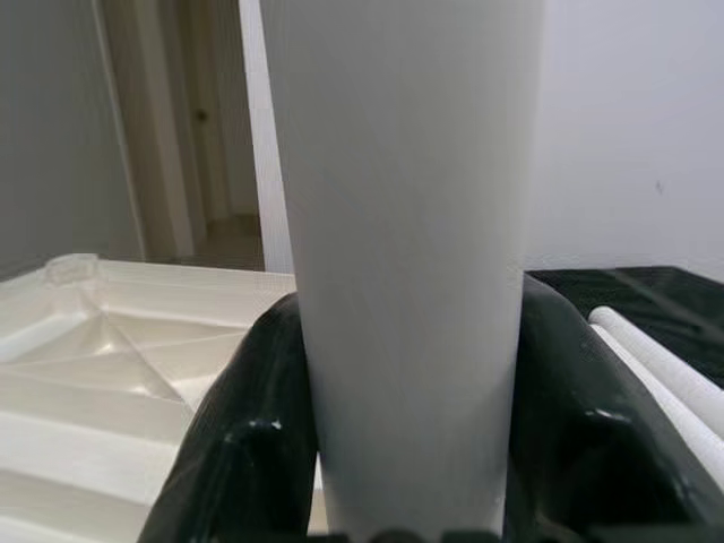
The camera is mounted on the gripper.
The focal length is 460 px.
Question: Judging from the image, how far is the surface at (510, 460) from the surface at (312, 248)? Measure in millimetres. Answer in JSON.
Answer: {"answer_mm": 45}

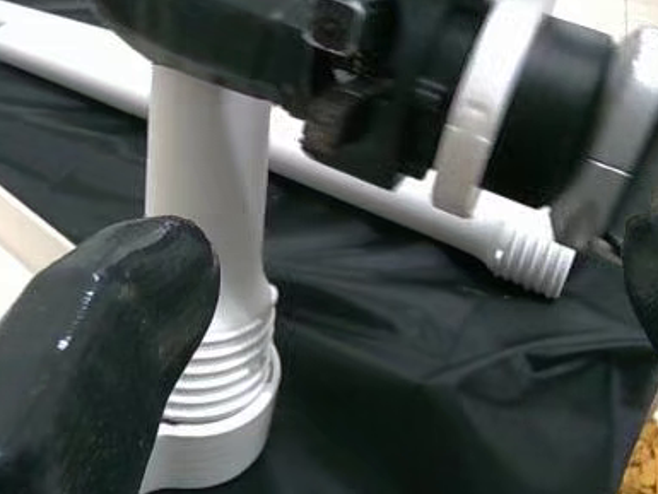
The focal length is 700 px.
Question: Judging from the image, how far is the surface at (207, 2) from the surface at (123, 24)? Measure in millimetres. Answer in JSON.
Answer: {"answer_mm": 25}

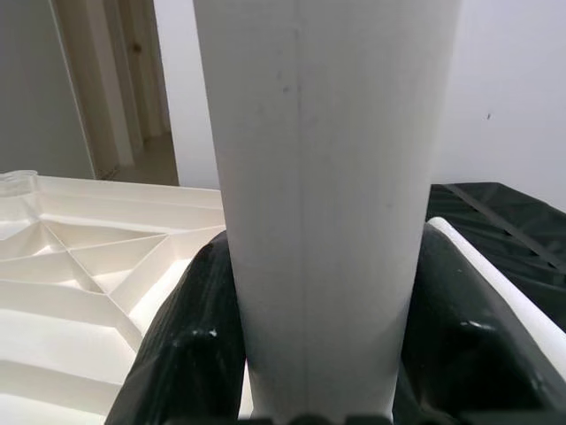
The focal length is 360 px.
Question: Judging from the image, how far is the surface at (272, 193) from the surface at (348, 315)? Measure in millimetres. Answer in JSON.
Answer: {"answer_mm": 24}

